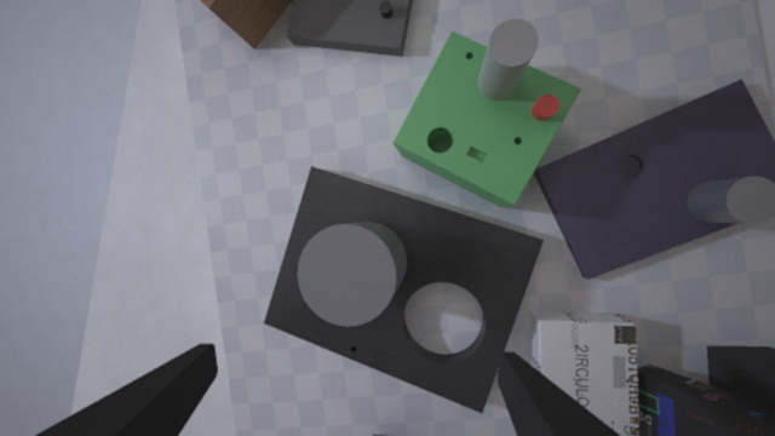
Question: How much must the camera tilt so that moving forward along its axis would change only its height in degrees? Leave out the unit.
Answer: 9

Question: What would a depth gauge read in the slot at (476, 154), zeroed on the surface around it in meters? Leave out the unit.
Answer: 0.004

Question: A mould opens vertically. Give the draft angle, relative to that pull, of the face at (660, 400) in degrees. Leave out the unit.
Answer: 32

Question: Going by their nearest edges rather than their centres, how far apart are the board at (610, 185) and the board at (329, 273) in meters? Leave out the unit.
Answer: 0.016

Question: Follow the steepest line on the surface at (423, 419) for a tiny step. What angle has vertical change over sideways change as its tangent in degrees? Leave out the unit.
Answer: 0

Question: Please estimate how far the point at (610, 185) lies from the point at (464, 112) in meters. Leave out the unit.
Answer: 0.107

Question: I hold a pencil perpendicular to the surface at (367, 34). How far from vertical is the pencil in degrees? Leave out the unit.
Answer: 0

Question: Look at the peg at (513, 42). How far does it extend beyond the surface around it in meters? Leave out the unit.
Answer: 0.041

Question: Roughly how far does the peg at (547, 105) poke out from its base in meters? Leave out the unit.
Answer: 0.008

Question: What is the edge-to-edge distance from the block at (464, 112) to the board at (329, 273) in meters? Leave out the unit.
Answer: 0.012

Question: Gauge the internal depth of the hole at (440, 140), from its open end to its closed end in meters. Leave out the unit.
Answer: 0.020

